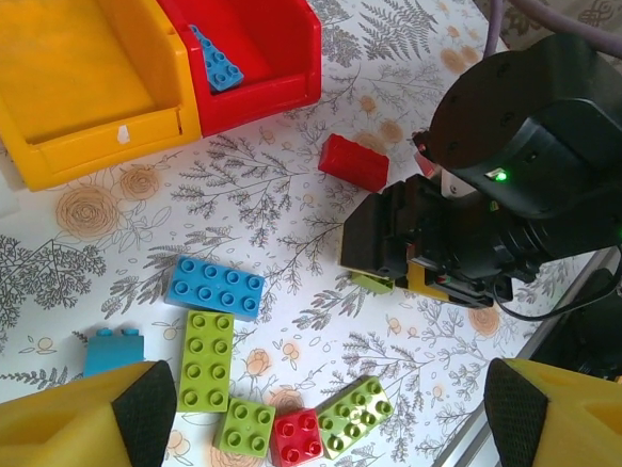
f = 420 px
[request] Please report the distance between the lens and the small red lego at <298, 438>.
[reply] 283 mm
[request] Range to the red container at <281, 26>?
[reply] 368 mm
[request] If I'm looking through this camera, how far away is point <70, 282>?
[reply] 277 mm
